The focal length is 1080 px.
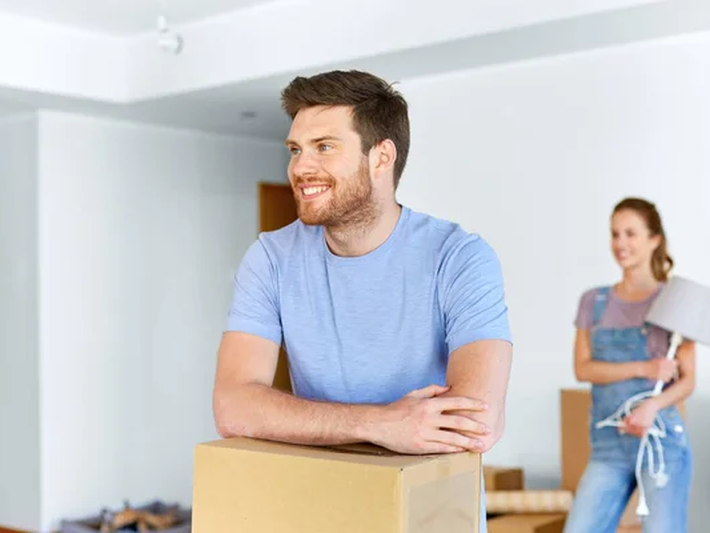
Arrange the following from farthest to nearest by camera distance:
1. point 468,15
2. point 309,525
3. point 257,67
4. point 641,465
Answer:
point 257,67, point 468,15, point 641,465, point 309,525

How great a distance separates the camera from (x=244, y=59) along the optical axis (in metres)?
5.10

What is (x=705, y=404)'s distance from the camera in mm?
4297

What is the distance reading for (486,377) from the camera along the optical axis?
161cm

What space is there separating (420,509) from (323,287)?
1.66 ft

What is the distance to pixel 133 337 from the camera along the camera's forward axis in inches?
243

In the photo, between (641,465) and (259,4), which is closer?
(641,465)

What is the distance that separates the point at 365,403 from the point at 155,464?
4793 mm

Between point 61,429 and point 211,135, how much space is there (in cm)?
202

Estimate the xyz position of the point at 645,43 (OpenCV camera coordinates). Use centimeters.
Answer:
(120, -92, 448)

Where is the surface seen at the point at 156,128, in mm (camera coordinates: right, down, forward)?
(-1163, -808, 6359)

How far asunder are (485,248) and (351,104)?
0.31 meters

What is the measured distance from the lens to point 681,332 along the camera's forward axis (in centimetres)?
350

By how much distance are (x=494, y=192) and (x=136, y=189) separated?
2268mm

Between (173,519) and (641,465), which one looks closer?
(641,465)

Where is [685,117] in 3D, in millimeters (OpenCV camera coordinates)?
(1342, -604, 4402)

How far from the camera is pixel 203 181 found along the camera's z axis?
662cm

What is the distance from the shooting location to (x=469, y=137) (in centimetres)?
508

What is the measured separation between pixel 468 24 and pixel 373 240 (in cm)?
274

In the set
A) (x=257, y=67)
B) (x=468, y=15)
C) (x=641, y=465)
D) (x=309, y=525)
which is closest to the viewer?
(x=309, y=525)

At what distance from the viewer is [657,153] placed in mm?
4477

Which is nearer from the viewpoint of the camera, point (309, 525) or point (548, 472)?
point (309, 525)

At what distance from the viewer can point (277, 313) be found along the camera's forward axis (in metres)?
1.78
